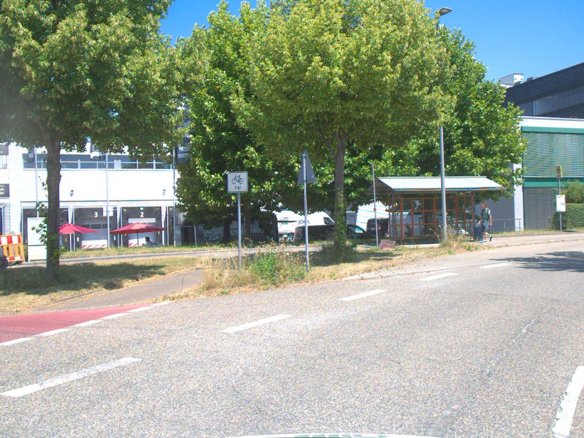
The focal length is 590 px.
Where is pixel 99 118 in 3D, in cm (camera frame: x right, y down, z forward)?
(-407, -202, 1258)

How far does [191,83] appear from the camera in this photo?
14.9 m

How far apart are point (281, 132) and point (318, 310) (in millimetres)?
7784

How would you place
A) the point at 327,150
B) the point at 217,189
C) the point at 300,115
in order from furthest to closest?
the point at 217,189 → the point at 327,150 → the point at 300,115

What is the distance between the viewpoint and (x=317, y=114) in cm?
1622

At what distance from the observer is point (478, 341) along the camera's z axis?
6.94m

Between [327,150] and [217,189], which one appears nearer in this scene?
[327,150]

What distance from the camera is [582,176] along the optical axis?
38.6 metres

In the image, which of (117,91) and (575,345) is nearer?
(575,345)

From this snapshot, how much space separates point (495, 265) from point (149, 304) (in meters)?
8.80

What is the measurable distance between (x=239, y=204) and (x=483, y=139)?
40.9 ft

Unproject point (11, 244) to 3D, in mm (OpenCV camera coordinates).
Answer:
(-10008, 880, 21372)

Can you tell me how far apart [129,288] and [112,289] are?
19.0 inches

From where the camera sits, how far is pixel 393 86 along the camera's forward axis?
47.9 feet

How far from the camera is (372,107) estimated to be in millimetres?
15302

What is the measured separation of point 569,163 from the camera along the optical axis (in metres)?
38.1

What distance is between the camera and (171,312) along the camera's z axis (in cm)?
1003

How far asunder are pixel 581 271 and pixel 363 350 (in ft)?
31.4

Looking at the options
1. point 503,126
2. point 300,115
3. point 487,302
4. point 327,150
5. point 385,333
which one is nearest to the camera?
point 385,333

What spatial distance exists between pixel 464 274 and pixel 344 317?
18.6 ft

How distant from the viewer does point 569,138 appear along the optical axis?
1509 inches

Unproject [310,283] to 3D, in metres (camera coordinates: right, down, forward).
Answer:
(0.38, 1.30, 12.41)
